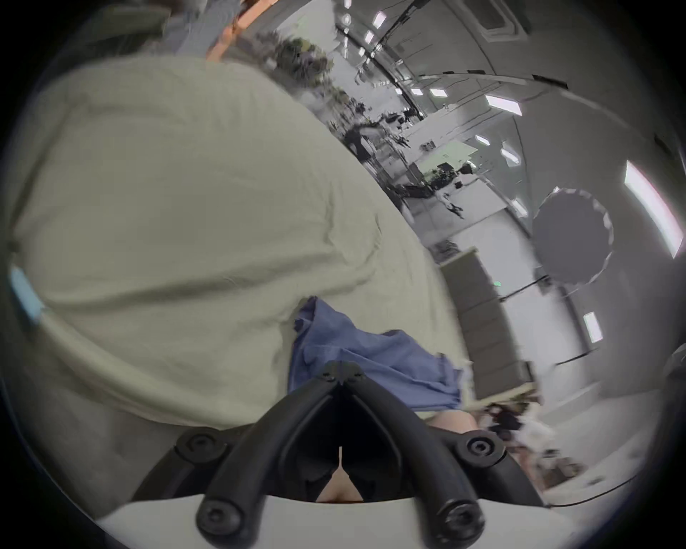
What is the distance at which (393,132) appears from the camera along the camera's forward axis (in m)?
3.21

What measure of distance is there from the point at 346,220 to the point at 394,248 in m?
0.28

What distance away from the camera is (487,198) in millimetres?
2670

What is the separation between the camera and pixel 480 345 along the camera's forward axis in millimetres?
1084

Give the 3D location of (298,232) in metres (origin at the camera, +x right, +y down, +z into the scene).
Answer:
(-0.060, -0.059, 0.266)

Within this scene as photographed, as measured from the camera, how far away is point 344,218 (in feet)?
1.39

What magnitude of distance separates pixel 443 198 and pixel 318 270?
2.85m

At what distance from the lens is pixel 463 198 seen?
3.04 metres

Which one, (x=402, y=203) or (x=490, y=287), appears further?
(x=402, y=203)

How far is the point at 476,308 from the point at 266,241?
1.47 m

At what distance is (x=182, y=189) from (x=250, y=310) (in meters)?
0.14

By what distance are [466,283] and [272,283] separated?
61.60 inches

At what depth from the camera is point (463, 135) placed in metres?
4.53

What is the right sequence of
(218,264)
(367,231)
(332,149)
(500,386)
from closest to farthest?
(218,264), (367,231), (332,149), (500,386)

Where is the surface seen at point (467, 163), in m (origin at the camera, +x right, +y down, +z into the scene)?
(1.808, -1.620, 2.300)

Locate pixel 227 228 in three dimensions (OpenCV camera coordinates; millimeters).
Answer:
(-113, -46, 175)

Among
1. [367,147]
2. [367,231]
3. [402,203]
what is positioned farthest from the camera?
[367,147]

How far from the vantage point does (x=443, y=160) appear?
3.45m

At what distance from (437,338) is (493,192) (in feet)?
11.03

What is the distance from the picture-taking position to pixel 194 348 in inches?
4.25

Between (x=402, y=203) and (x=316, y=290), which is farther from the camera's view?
(x=402, y=203)

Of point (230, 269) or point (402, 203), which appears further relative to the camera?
point (402, 203)

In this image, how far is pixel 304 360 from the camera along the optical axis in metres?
0.17
